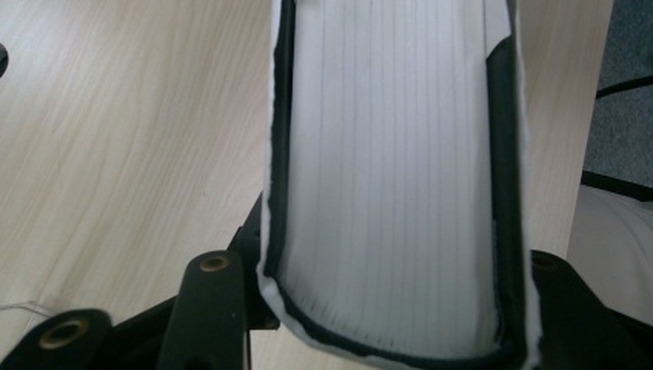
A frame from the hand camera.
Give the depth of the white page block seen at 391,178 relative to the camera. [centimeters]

~6.6 cm

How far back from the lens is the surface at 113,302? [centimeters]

~24.9 cm

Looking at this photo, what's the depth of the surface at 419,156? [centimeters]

~6.5 cm

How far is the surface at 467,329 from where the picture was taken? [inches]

~2.4 in

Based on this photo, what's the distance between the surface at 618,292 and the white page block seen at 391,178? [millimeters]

~373 mm

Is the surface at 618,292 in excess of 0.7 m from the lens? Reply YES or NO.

NO

